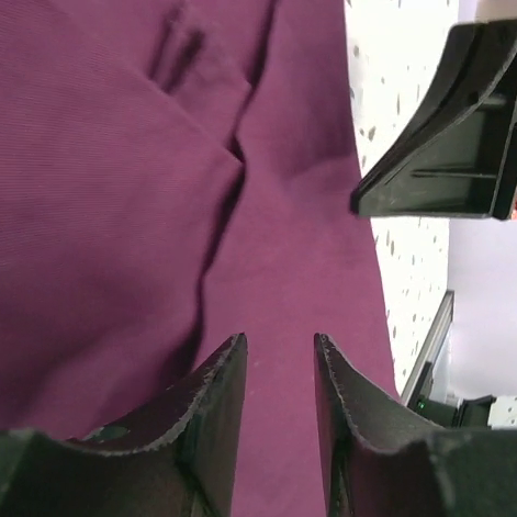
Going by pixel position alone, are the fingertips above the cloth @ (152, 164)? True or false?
False.
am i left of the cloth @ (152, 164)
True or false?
False.
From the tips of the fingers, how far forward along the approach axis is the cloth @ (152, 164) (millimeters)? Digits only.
49
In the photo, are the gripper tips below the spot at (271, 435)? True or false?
False.
